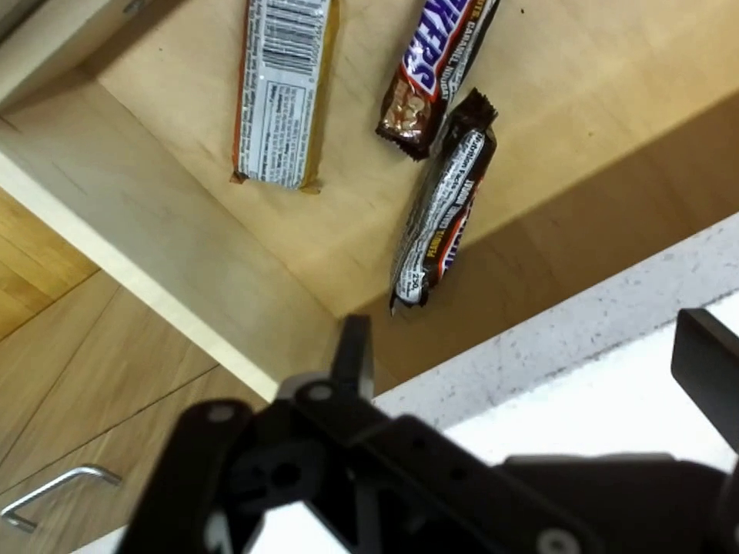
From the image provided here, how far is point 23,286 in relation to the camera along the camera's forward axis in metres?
1.353

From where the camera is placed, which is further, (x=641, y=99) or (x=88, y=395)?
(x=88, y=395)

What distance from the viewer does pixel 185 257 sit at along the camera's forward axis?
293mm

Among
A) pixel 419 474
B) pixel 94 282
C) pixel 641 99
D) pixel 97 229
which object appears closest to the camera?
pixel 419 474

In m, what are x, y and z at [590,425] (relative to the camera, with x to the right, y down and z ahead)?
(0.085, 0.057, 0.210)

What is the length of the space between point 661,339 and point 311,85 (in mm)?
192

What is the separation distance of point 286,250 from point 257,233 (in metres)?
0.020

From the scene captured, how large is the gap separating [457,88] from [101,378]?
1.744ft

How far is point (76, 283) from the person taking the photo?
1.307 metres

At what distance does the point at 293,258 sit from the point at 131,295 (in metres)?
0.554

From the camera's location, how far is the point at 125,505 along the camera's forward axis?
399 millimetres

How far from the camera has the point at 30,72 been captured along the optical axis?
0.688 feet

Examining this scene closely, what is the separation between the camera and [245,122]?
0.287m

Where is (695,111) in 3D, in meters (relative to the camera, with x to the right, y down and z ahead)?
(0.174, -0.089, 0.288)

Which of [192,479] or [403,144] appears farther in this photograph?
[403,144]

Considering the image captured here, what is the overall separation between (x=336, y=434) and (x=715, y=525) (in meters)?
0.061

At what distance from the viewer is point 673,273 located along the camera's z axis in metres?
0.190

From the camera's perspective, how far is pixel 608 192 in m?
0.318

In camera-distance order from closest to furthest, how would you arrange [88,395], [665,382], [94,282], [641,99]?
1. [665,382]
2. [641,99]
3. [88,395]
4. [94,282]

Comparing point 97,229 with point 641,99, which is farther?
point 641,99

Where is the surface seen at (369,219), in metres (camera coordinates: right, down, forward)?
(0.000, -0.034, 0.340)

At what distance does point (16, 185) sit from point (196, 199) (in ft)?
0.326

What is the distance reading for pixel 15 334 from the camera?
1.248 meters
